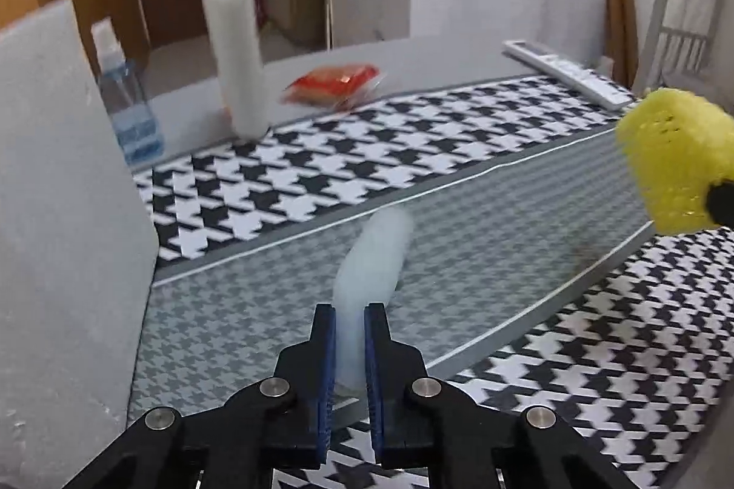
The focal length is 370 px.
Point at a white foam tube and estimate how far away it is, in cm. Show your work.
Location: (370, 271)
Opposite edges: (333, 288), (385, 304)
Size in the image = √((385 - 333)² + (304 - 288)²) = 54 px
True size ≈ 2.1 cm
Distance from the camera = focal length · true size / size in the image = 370 · 2.1 / 54 = 14.4 cm
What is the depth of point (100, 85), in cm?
23.8
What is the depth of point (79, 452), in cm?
9.3
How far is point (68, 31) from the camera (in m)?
0.12
